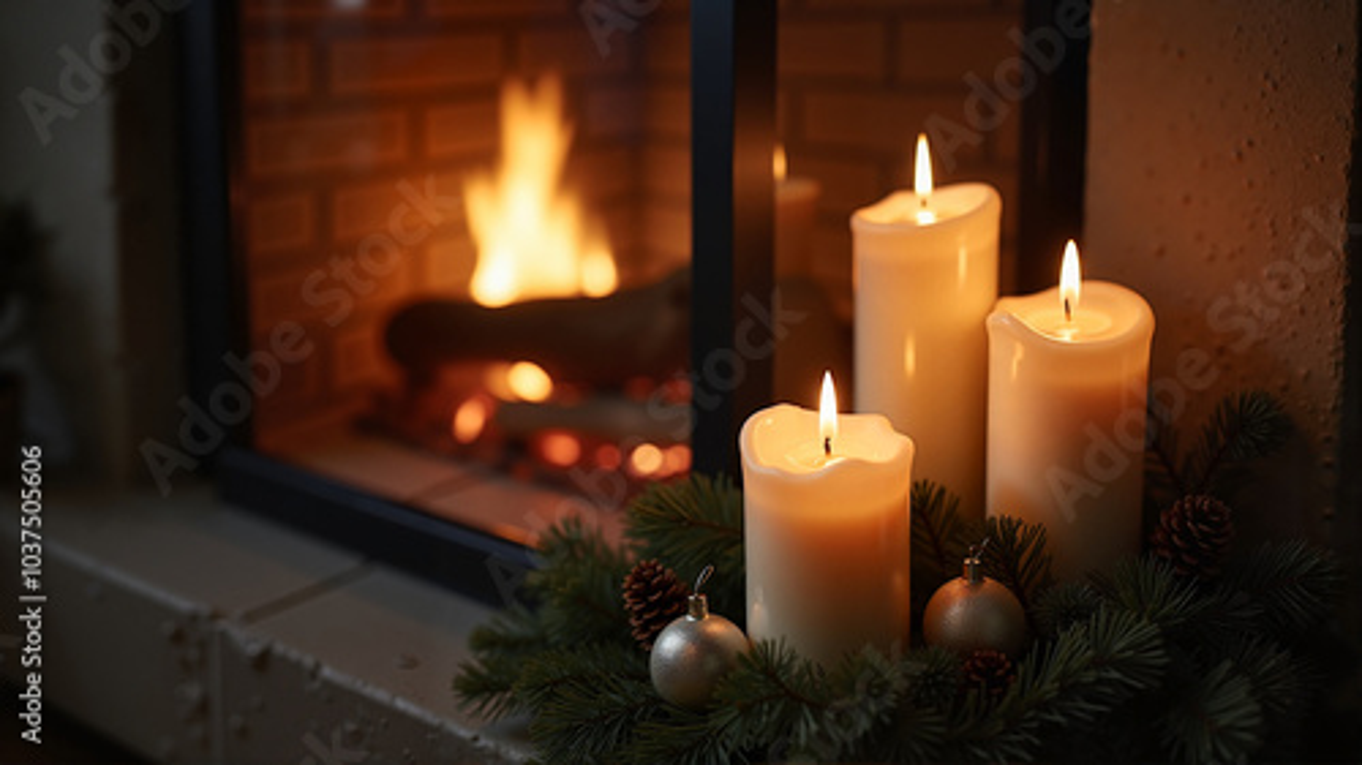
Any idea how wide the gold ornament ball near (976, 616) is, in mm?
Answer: roughly 45 mm
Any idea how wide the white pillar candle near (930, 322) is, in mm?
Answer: roughly 64 mm
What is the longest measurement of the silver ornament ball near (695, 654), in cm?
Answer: It measures roughly 6.2 cm.
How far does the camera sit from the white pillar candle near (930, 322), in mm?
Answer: It's about 1122 mm away.
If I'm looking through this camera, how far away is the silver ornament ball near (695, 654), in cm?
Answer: Its depth is about 104.0 cm.
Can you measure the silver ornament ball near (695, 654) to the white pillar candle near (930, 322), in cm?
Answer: 20.7 cm
